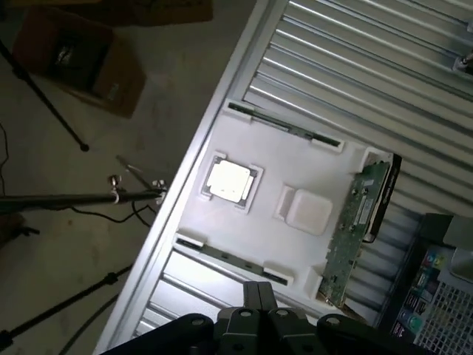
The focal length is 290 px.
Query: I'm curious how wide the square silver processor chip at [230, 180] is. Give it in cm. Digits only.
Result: 5.3
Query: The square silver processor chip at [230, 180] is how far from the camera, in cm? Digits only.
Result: 34.1
